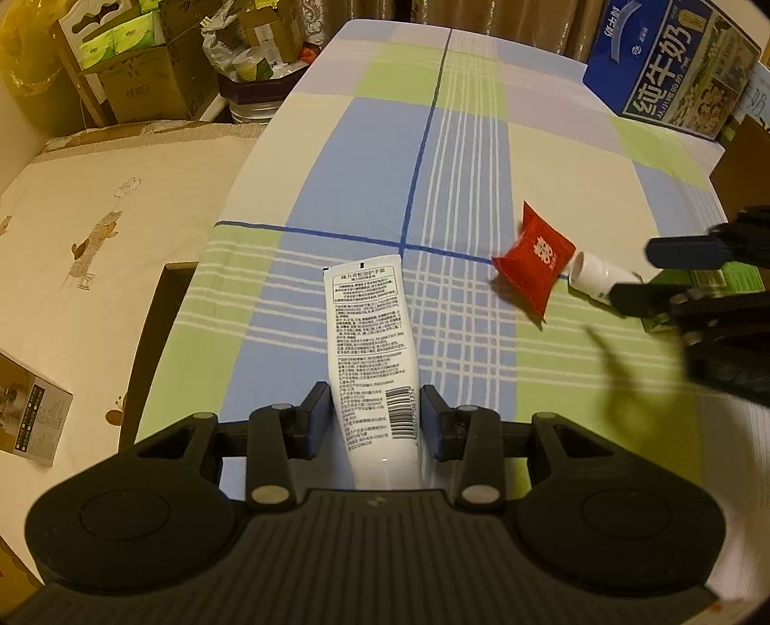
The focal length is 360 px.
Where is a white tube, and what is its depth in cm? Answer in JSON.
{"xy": [371, 346], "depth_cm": 17.3}
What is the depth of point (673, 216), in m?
0.252
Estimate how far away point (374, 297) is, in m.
0.192
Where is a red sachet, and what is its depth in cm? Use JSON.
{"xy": [534, 260], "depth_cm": 18.9}
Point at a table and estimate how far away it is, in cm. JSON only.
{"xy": [337, 173], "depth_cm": 24.8}
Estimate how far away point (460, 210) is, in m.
0.235
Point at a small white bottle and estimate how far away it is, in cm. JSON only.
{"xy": [597, 277], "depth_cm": 19.0}
